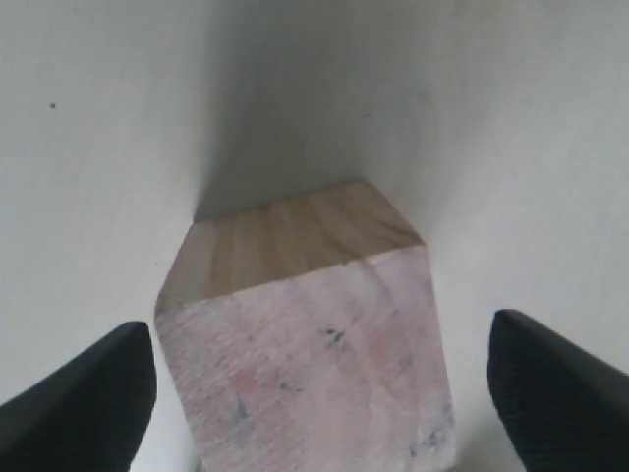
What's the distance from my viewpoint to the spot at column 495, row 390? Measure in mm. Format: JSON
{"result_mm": 104}

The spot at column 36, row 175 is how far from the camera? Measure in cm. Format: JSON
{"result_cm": 15.1}

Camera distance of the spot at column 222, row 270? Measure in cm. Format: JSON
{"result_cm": 11.3}

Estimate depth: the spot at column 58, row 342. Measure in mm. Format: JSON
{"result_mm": 167}

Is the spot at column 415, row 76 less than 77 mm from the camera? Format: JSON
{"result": false}

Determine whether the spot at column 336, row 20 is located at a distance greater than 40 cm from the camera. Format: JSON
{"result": false}

